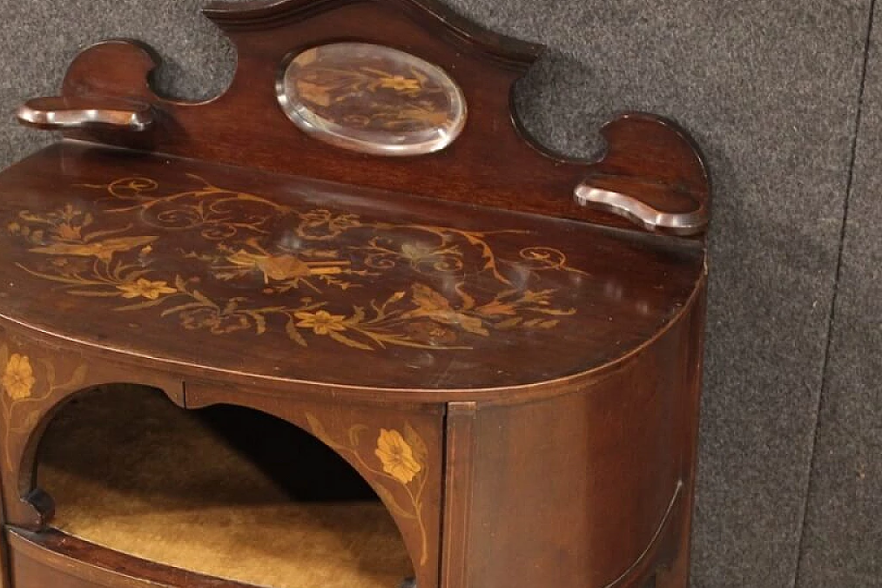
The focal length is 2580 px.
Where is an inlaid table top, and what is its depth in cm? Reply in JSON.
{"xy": [307, 275], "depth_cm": 227.6}
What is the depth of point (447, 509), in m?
2.167
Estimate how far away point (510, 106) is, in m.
2.388
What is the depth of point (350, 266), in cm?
229.4
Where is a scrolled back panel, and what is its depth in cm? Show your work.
Position in the image: (415, 168)
Edge pixels: (81, 57), (705, 173)
Apparent size = √((705 − 81)² + (173 − 57)²) = 635 px
Actual size ≈ 59.4 cm
Depth = focal length × actual size / apparent size = 2580 × 59.4 / 635 = 241.3 cm
